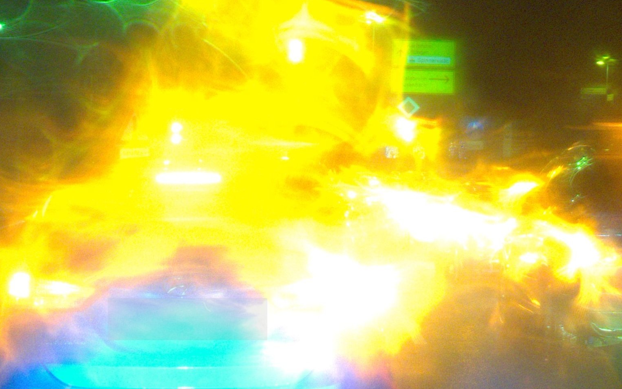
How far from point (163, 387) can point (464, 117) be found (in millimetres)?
44812

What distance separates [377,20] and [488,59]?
4181 mm

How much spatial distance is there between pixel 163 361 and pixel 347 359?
74 cm

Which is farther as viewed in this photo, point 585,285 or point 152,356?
point 585,285

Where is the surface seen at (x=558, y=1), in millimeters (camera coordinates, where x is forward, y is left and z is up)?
(49031, -8747, 6769)

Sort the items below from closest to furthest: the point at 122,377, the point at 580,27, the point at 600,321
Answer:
the point at 122,377 < the point at 600,321 < the point at 580,27

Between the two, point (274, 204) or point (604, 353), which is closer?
point (274, 204)

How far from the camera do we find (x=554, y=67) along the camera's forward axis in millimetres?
45477

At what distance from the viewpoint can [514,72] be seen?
162 feet

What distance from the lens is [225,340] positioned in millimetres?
5610

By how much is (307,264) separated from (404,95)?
1753 inches

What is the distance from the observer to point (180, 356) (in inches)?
221

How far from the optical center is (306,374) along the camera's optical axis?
563 centimetres

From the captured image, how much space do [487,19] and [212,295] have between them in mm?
44859

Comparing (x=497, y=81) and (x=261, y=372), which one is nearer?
(x=261, y=372)

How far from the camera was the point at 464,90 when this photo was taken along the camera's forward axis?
49801 millimetres

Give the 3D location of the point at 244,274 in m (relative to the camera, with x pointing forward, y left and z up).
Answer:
(5.67, 0.27, -0.32)

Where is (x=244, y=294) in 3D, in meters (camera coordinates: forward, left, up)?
(5.66, 0.27, -0.40)

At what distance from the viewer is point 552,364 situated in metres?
9.72

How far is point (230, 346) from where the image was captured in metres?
5.60

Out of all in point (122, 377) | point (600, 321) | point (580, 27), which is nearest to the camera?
point (122, 377)

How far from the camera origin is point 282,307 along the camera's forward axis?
5.64 m

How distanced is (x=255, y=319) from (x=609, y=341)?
4.72 meters
